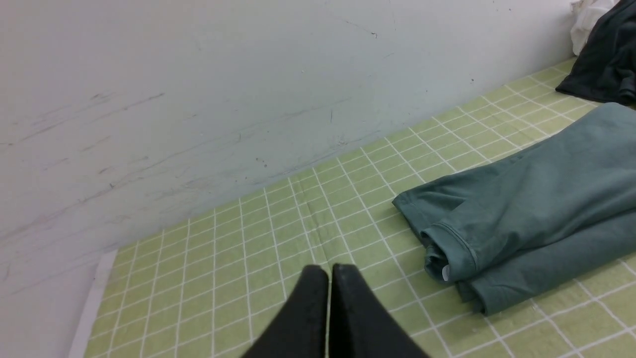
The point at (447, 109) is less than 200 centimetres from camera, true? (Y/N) Y
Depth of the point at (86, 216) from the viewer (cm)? Estimated at 74.2 centimetres.
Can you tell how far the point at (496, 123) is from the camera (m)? Depth: 0.737 metres.
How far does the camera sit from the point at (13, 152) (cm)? Close to 65.7 centimetres.
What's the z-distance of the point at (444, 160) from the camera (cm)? Roughly 69.2 centimetres from the viewpoint.
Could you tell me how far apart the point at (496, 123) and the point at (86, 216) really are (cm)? My estimate is 69.0 centimetres.
